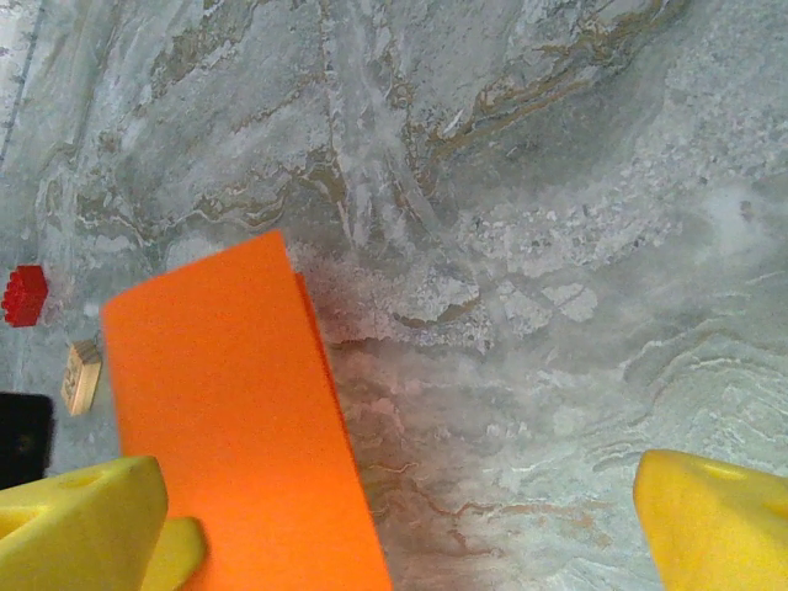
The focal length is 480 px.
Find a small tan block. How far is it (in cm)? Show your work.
Location: (83, 368)
Edges: (73, 414), (89, 339)
Size in the image = sqrt((89 - 73)**2 + (414 - 339)**2) = 77 px
Actual size ~ 6.6 cm
Distance = focal length * actual size / size in the image = 480 * 6.6 / 77 = 41.1 cm
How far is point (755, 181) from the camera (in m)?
0.12
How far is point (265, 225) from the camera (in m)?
0.24
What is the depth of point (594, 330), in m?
0.15
